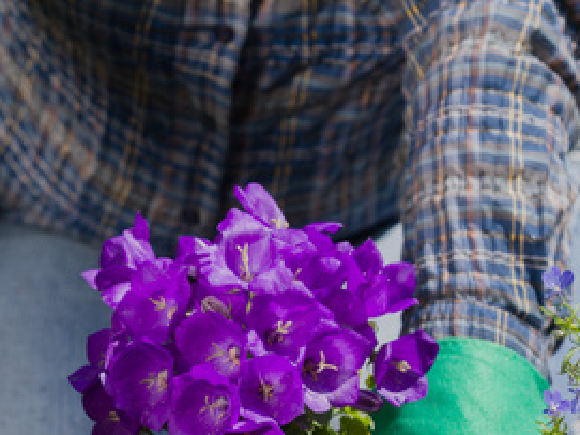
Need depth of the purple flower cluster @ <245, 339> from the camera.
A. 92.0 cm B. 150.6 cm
A

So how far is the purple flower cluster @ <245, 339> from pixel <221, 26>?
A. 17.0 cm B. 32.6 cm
B

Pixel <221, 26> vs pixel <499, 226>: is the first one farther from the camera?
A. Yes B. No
A

